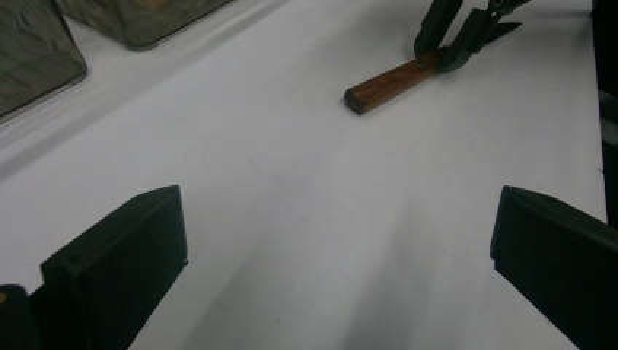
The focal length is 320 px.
Input: What's the straight distance from the spot at pixel (54, 143) over to the knife handle near (391, 83)? No need to be exact. Answer in a sentence.
Output: distance from the spot at pixel (54, 143) to the knife handle near (391, 83) is roughly 181 mm
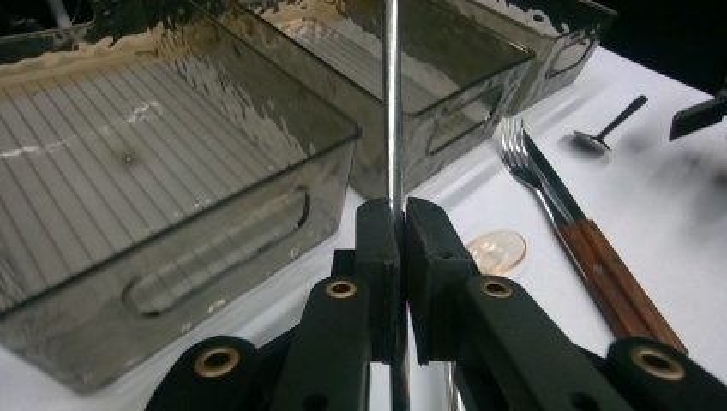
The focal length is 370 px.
Input: What's the straight distance from the spot at pixel (273, 107) over to the spot at pixel (167, 194)? No need to be exact. Answer in a sentence.
Output: distance from the spot at pixel (273, 107) to the spot at pixel (167, 194) is roughly 85 mm
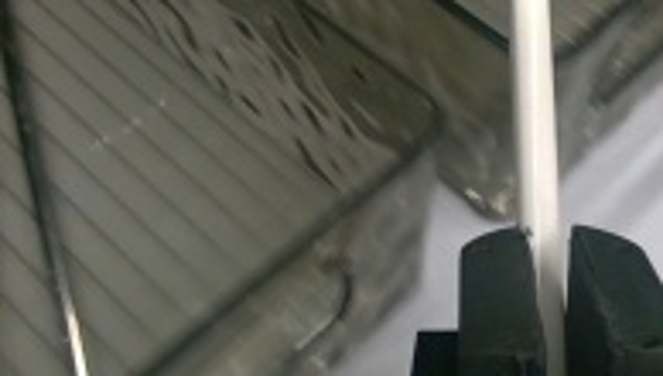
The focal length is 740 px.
Input: What's the straight distance from the white stick near (531, 90) over to the spot at pixel (384, 193)? No need to be exact. Answer in a sentence.
Output: distance from the white stick near (531, 90) to the spot at pixel (384, 193) is roughly 46 mm
